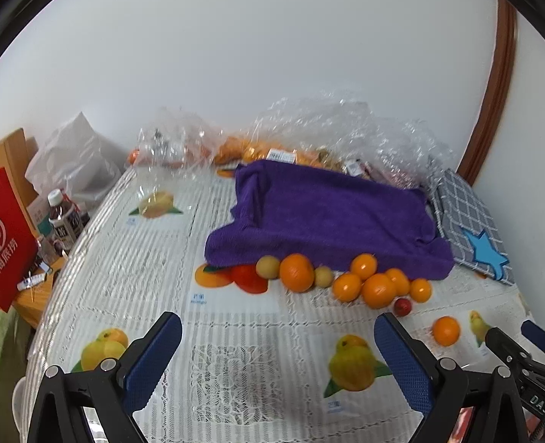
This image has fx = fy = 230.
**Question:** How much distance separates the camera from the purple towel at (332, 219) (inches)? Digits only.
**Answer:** 14.4

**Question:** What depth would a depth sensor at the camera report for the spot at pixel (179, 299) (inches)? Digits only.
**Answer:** 8.9

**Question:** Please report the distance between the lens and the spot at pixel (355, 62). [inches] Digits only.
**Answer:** 17.5

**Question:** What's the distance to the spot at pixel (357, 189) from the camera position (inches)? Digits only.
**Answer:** 17.4

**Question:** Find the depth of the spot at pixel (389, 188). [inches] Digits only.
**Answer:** 17.2

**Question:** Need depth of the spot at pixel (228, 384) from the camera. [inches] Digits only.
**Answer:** 6.4

